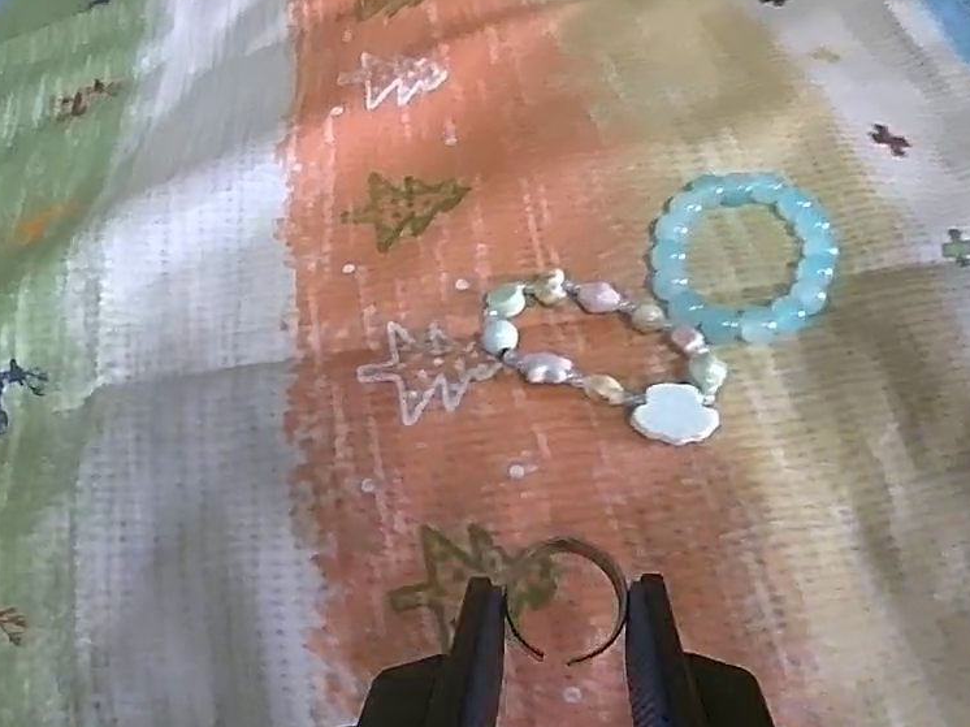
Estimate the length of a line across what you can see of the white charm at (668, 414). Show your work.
True span ≈ 2.5 cm
Edges: (629, 414), (718, 414)
Span in the image = 718 - 629 = 89 px
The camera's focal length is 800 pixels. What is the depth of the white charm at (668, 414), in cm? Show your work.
Distance = focal length * true span / span in the image = 800 * 2.5 / 89 = 22.5 cm
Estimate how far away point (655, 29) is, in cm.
32.3
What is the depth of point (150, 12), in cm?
31.4
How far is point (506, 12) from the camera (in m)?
0.323
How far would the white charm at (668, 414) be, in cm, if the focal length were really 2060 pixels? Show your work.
Distance = focal length * true span / span in the image = 2060 * 2.5 / 89 = 57.9 cm
